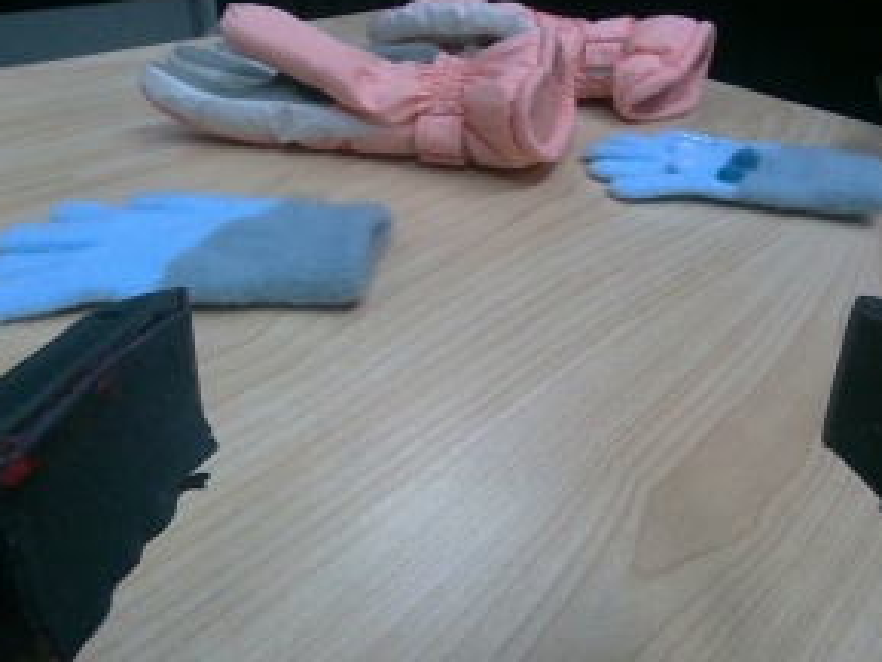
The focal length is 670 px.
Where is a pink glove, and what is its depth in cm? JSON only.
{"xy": [450, 108], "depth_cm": 29.8}
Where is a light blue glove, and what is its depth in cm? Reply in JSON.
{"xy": [679, 166], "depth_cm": 31.3}
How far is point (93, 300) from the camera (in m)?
0.213
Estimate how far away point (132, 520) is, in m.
0.074
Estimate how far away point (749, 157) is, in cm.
31.6
